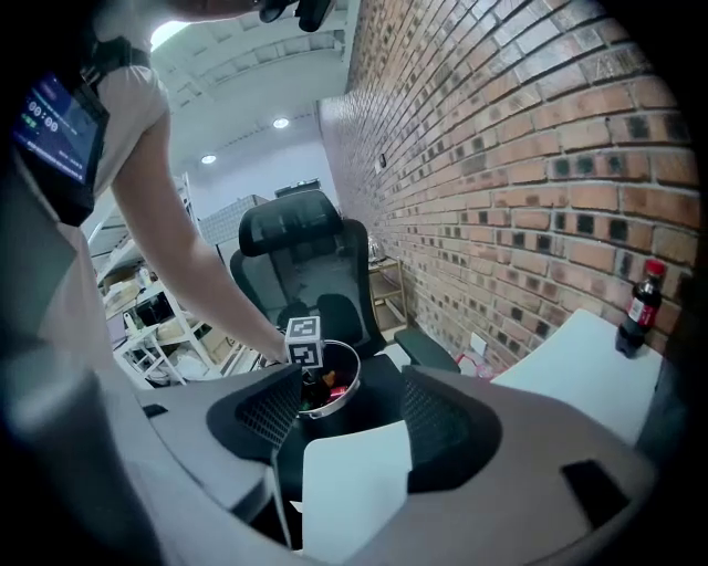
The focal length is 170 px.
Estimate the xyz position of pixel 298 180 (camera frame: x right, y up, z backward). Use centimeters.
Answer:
(-140.1, 260.5, -385.7)

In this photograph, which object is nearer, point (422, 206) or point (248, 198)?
point (422, 206)

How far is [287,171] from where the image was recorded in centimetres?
372.4

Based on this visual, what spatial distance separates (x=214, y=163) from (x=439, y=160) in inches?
217.04

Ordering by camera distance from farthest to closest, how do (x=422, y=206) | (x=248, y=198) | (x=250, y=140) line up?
(x=250, y=140) → (x=248, y=198) → (x=422, y=206)

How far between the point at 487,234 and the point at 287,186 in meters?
4.620

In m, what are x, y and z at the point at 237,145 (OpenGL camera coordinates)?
(-3.039, 3.591, -3.156)

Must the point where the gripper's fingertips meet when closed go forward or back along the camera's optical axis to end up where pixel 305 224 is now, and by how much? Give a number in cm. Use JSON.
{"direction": "forward", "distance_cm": 41.7}

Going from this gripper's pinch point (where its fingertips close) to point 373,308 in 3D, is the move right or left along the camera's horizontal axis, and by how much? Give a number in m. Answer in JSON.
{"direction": "right", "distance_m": 0.090}

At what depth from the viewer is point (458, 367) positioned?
1.054ft

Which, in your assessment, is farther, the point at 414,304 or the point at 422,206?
the point at 414,304

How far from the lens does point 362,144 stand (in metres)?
1.394

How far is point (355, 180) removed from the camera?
7.199 feet

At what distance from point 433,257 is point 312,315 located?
70.7 cm

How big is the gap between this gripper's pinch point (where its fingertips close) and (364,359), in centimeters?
64.9

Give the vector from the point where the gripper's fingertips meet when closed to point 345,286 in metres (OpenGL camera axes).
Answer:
(-0.016, 0.030, -0.494)

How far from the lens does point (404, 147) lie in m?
0.763

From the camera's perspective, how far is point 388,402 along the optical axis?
1.513 ft

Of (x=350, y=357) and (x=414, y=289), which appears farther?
(x=414, y=289)

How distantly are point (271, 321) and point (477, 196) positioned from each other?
2.865ft

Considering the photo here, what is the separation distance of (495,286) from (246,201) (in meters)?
2.904

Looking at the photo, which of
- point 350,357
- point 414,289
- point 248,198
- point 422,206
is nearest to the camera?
point 350,357

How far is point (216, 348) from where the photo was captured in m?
1.148

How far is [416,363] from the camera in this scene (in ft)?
1.270

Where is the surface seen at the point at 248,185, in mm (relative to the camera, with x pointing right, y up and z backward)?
(-2717, 2507, -3610)

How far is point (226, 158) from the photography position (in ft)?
10.515

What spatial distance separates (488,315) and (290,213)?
821mm
